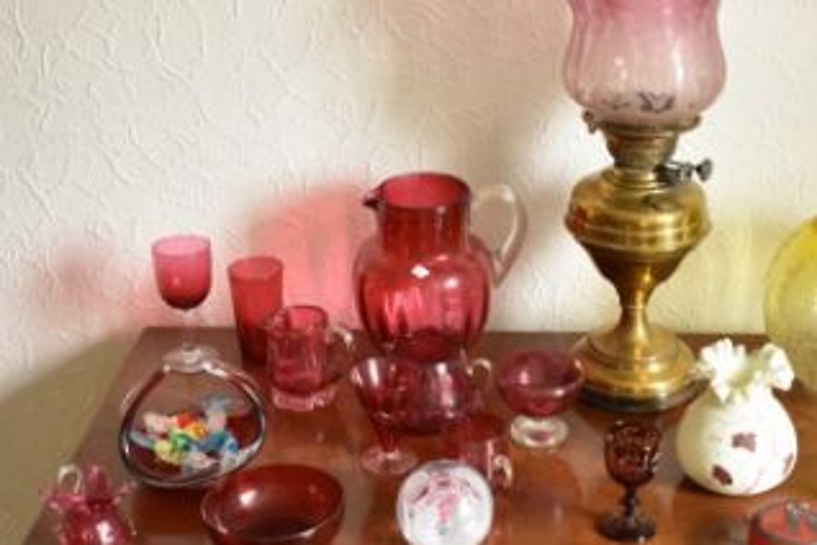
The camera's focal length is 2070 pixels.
Camera-to-brass oil lamp range? (Unit: feet) Number only.

6.3

How far from the camera would you say the cranberry glass goblet near 183,291 is? (Unit: feet) Number only.

6.7

What is the distance between the camera and the cranberry glass bowl near 273,512? (Unit: feet) Number only.

6.1

Report the depth value at the surface at 211,538. (Unit: feet) Number only.

5.9

